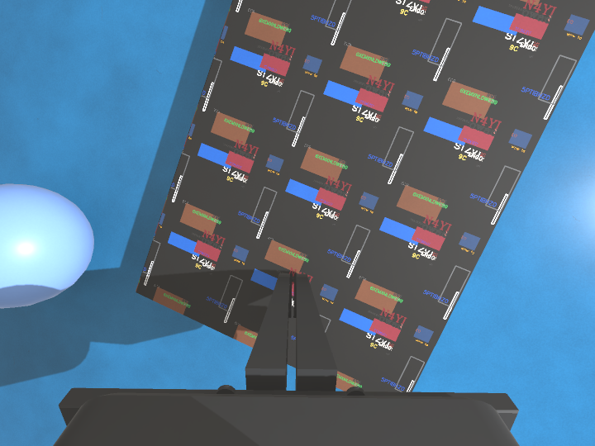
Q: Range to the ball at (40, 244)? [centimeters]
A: 14.3
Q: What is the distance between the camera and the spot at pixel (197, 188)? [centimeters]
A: 15.8
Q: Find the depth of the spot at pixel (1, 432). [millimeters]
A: 219
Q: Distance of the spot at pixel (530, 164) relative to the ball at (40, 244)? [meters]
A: 0.249
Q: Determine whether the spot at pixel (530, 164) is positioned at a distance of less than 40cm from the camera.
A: Yes.
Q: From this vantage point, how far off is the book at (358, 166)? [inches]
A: 5.7
